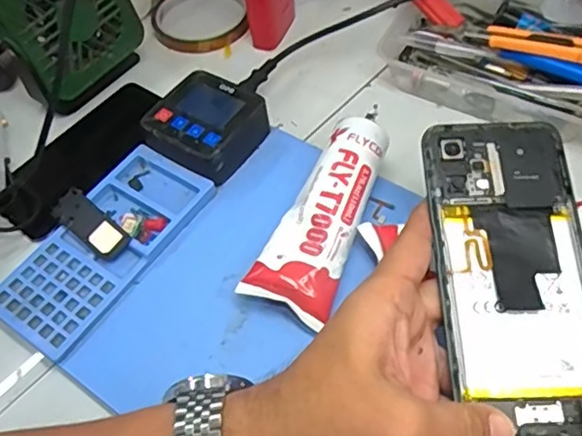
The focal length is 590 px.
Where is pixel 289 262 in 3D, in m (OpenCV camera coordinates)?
(-0.001, 0.026, 0.352)

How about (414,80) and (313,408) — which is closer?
(313,408)

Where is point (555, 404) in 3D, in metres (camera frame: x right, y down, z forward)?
(0.121, 0.085, 0.277)

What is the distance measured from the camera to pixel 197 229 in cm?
39.4

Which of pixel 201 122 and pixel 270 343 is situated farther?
pixel 201 122

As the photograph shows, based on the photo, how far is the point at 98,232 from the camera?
0.380m

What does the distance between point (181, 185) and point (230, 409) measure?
19.2 cm

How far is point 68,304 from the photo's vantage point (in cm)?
36.0

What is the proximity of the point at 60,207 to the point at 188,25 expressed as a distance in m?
0.246

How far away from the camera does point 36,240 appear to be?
401 mm

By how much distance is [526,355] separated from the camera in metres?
0.284

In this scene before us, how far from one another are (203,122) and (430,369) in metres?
0.225

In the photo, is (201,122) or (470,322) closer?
(470,322)

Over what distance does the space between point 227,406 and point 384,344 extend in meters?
0.075

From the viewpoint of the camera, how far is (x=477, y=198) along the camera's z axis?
0.313 metres

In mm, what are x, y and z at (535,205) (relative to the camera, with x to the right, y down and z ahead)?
(127, -7, 311)

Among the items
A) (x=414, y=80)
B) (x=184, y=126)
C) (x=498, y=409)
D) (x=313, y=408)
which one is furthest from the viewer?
(x=414, y=80)

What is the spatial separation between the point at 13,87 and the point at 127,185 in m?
0.177

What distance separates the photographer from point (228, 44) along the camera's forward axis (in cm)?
51.0

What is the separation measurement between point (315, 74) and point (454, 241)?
22.9 centimetres

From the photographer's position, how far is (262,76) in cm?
45.9

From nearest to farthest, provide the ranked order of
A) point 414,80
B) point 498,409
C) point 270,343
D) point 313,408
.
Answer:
point 313,408 → point 498,409 → point 270,343 → point 414,80

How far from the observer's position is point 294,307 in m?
0.344
